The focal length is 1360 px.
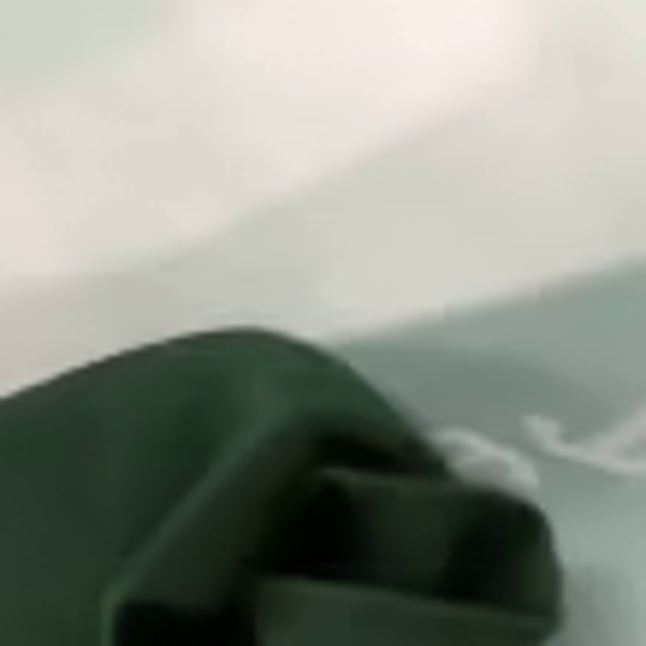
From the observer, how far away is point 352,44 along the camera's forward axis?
16.4 cm

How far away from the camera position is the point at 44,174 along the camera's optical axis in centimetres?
20.2

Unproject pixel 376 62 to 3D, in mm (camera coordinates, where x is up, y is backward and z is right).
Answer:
(31, -164, 6)

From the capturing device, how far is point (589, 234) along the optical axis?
0.526 ft

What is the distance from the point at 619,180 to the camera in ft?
0.503

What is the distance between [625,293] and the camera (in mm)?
161

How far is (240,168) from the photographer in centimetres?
18.2

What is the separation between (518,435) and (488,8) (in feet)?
0.185

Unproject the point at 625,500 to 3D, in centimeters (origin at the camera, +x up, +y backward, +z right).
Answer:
(-2.3, -17.4, 3.9)

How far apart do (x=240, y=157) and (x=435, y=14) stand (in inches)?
1.43

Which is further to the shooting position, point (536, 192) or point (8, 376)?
point (8, 376)

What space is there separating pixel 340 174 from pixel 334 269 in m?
0.014

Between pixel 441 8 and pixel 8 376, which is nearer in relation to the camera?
pixel 441 8

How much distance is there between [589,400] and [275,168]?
1.98 inches

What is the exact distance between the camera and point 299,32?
0.549ft

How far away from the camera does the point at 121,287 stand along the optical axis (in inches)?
8.08

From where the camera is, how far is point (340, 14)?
0.536 ft

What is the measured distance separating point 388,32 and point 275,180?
28 millimetres

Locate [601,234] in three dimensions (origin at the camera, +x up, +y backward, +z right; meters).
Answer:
(0.010, -0.160, 0.033)
